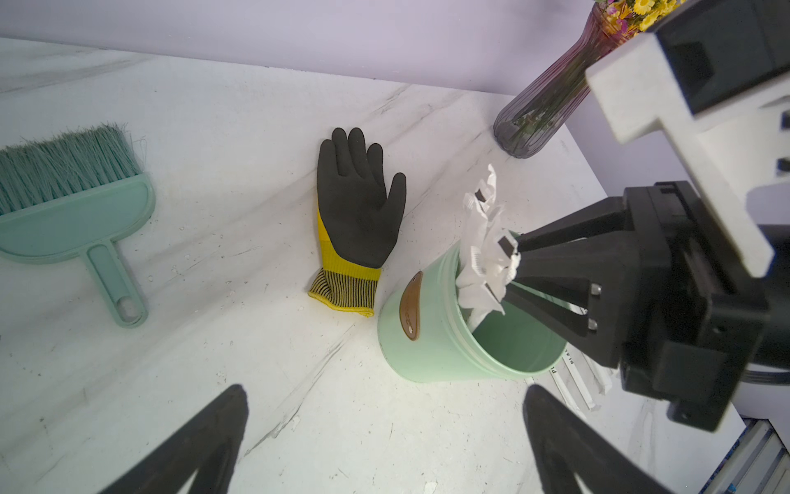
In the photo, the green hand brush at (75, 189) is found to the left of the gripper.
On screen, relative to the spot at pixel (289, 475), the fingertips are higher.
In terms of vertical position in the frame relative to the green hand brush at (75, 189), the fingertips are further down.
